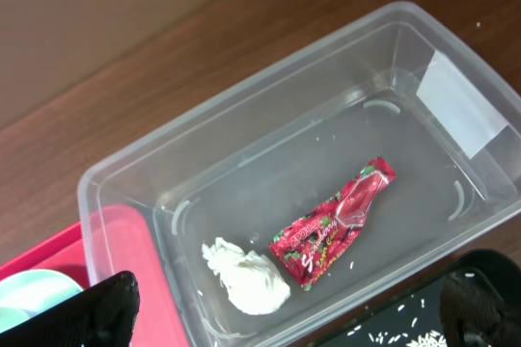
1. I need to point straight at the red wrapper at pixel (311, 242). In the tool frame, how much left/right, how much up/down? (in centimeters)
Right by 2.1 centimeters / down by 10.7 centimeters
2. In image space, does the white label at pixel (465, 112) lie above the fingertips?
Yes
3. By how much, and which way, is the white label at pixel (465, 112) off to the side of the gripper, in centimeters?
Right by 14.3 centimeters
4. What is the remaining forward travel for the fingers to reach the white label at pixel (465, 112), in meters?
0.178 meters
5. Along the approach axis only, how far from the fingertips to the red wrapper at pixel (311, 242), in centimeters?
16.3 centimeters
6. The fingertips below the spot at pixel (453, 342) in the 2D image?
No
